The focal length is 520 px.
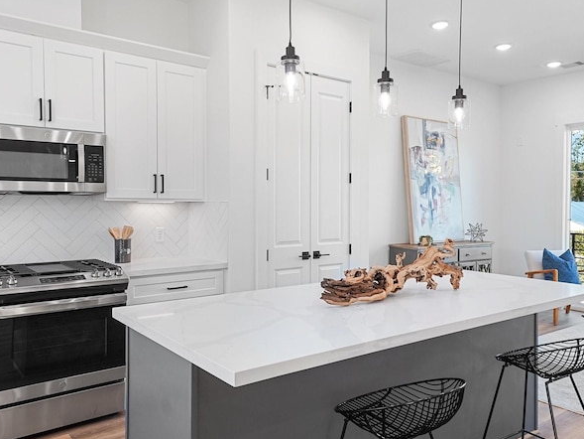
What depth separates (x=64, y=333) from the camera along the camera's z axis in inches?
122

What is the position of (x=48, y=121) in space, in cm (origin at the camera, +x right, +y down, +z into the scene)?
(-153, -61, 326)

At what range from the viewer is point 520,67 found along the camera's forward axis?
20.4 feet

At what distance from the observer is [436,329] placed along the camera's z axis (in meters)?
1.92

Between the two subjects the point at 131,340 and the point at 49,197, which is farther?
the point at 49,197

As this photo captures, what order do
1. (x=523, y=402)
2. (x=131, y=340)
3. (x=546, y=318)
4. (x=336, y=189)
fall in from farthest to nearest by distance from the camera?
1. (x=546, y=318)
2. (x=336, y=189)
3. (x=523, y=402)
4. (x=131, y=340)

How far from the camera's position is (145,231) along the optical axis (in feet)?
13.4

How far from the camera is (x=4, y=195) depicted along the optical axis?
3.40 m

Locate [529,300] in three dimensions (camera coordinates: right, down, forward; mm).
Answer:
(1108, 376, 2442)

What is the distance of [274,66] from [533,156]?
4.36 meters

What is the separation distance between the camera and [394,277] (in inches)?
97.4

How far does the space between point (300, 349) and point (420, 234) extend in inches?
179

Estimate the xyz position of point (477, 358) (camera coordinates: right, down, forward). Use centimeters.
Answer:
(95, 71, 270)

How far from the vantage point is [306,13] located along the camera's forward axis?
4.14 metres

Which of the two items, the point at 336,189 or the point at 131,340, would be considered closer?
the point at 131,340

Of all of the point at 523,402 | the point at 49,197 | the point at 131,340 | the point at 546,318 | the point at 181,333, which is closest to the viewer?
the point at 181,333

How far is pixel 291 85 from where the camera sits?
2.42m

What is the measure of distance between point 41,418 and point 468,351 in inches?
95.2

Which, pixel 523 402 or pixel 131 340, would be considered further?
pixel 523 402

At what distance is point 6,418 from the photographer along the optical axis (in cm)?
290

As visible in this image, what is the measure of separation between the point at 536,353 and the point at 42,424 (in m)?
2.70

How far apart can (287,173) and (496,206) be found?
13.9 feet

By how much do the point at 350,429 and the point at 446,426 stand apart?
642 mm
